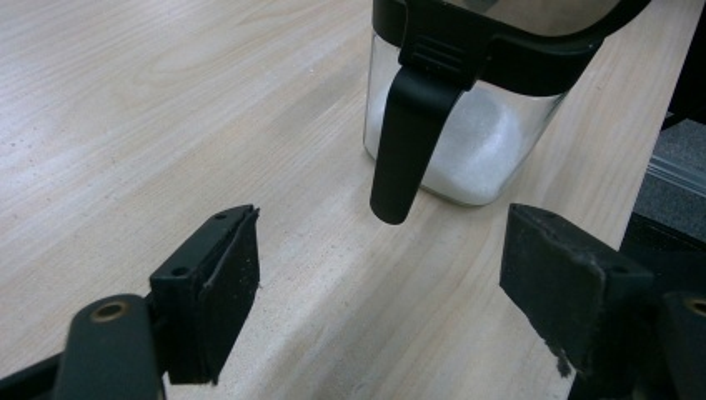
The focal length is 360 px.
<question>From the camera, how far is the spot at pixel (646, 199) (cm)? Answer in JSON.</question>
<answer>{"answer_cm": 104.2}</answer>
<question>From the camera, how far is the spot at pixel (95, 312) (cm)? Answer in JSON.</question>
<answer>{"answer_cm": 6.4}</answer>
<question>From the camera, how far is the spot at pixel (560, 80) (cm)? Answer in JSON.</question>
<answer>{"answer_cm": 10.6}</answer>
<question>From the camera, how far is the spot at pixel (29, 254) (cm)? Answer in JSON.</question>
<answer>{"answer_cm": 14.4}</answer>
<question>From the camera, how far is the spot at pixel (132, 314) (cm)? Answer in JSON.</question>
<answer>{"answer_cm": 6.3}</answer>
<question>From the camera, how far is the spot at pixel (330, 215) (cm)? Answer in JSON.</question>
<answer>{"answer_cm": 16.2}</answer>
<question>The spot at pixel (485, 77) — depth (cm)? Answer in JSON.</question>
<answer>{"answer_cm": 11.0}</answer>
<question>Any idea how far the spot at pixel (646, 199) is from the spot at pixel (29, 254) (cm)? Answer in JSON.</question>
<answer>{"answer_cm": 133.3}</answer>
